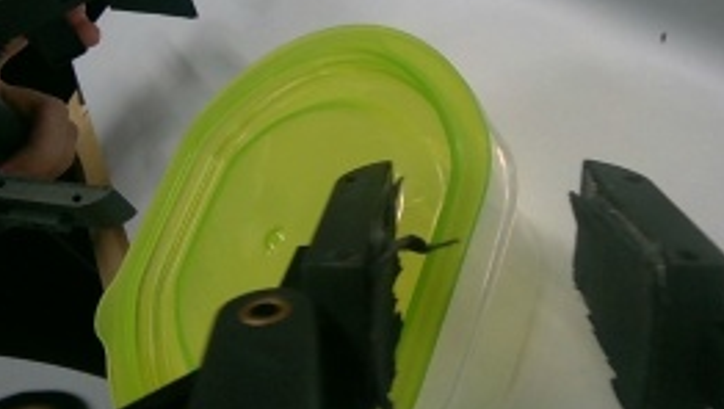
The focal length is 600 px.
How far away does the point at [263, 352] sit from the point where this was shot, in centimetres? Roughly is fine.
7 cm.
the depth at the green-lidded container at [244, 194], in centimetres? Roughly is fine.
15 cm.
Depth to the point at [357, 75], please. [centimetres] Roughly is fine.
14 cm.
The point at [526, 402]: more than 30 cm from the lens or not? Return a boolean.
False
